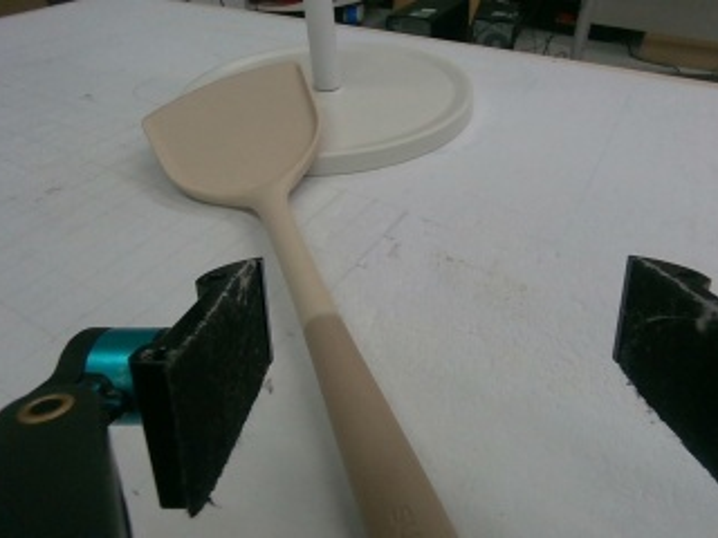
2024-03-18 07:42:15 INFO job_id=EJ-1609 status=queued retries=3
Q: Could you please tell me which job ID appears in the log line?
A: The job ID in the log line is EJ-1609.
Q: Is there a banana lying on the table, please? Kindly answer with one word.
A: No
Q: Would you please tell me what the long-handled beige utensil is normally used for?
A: It is normally used for turning and stirring food while cooking.
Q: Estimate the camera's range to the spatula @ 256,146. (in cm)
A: 27.7cm
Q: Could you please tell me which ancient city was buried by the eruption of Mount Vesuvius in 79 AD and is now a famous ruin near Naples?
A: Pompeii
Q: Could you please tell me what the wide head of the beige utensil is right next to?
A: It is right next to a round, pale base with an upright pole.
